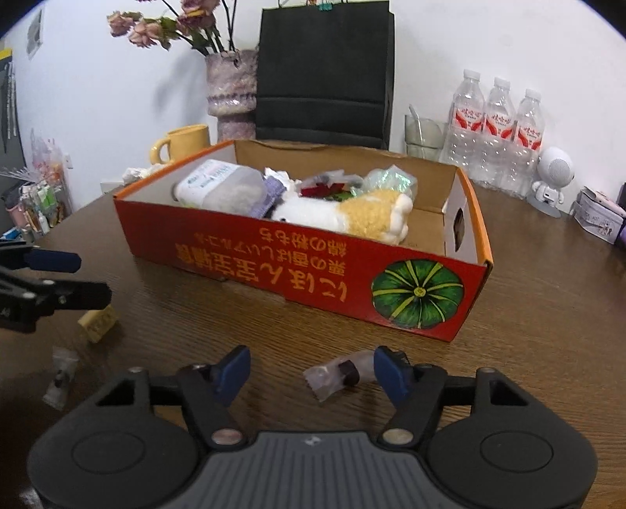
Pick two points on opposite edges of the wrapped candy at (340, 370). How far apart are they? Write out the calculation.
Real size: about 1.9 cm
Endpoints: (336, 358), (347, 387)
Size in pixels = sqrt((347 - 336)^2 + (387 - 358)^2) = 31 px
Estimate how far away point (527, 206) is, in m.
0.429
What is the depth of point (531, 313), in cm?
21.6
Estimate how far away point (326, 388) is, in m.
0.158
